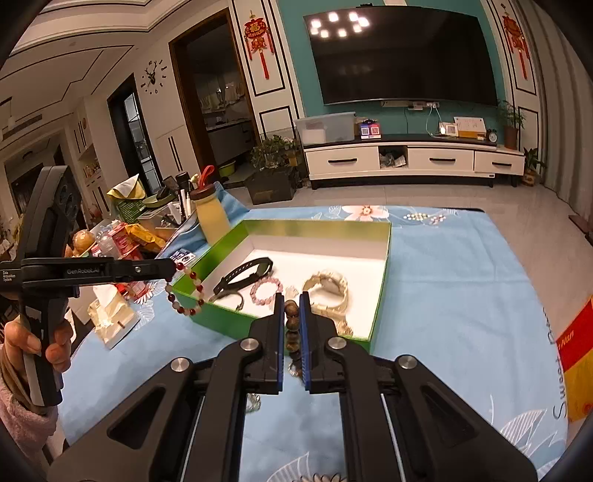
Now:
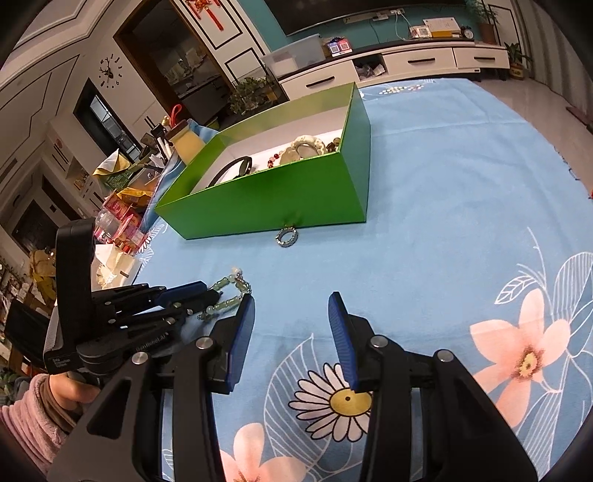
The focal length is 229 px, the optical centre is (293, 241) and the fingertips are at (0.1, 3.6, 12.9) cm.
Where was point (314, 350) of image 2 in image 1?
[308, 463]
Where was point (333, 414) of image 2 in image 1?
out of view
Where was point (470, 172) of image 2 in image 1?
[462, 339]
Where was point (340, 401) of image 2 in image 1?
out of view
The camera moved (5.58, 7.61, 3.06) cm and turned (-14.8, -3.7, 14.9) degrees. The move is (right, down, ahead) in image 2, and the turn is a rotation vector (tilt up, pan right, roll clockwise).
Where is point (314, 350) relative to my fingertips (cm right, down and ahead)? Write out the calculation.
Same point in image 1: (308, 463)
Lens distortion: too large to triangulate
Depth by eye ≈ 14.4 cm
Right of the camera ≈ 1.4 cm
Down from the camera ≈ 7.5 cm
From the fingertips = (right, down, depth) − fingertips = (1.4, 7.5, 14.4) − (0.1, 3.6, 12.9) = (1.3, 3.9, 1.5) cm
Between the fingers? no
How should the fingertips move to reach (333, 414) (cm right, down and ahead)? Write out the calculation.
Same point in image 1: out of view, so can't triangulate
Depth by eye ≈ 10.9 cm
Right of the camera ≈ 2.4 cm
Down from the camera ≈ 10.6 cm
From the fingertips = (right, down, depth) − fingertips = (2.4, 10.6, 10.9) − (0.1, 3.6, 12.9) = (2.3, 7.0, -2.0) cm
Between the fingers? no
